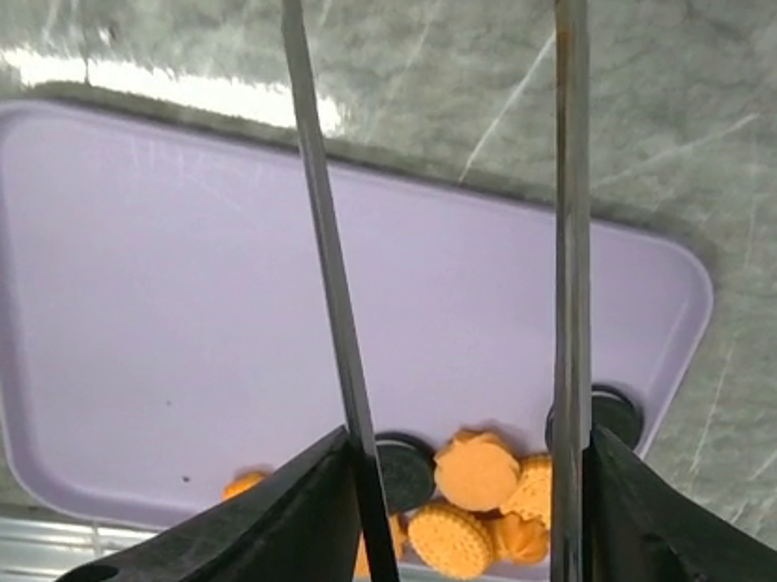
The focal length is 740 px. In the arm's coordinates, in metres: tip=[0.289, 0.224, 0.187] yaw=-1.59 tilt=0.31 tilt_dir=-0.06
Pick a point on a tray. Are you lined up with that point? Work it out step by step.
Tray: at (148, 272)
Going straight down, the gripper lands at: (482, 165)
Error right in the picture ≈ -0.144 m
Error up in the picture ≈ -0.043 m
Picture right, in the arm's axes = (cos(yaw), sin(yaw)) = (cos(-1.59), sin(-1.59)) = (-0.019, -1.000)
Picture up, in the arm's axes = (-sin(yaw), cos(yaw)) = (1.000, -0.019)
Move = error right · picture right + error up · picture up = -0.144 · (-0.019, -1.000) + (-0.043) · (1.000, -0.019) = (-0.040, 0.145) m
Goal = tip + move = (0.289, 0.224) + (-0.040, 0.145) = (0.249, 0.369) m
Length of the move = √((-0.040)² + 0.145²) = 0.150 m
Lined up (within 0.02 m)? 0.150 ≥ 0.02, so no
